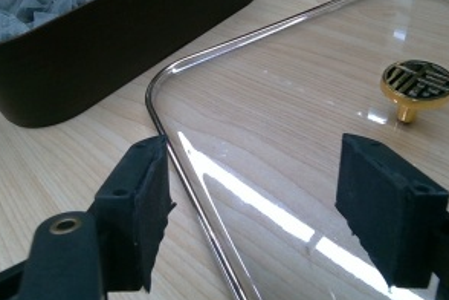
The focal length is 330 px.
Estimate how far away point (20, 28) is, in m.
0.199
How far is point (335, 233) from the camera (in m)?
0.146
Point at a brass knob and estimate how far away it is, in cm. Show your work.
Position in the image: (417, 84)
Endpoints: (390, 99), (445, 70)
Apparent size = √((445 - 390)² + (99 - 70)²) = 62 px
Physical size ≈ 3.2 cm
Distance from the camera = focal length · physical size / apparent size = 330 · 3.2 / 62 = 17.0 cm
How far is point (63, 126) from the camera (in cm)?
22.4
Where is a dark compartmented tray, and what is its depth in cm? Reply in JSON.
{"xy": [45, 74], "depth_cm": 20.1}
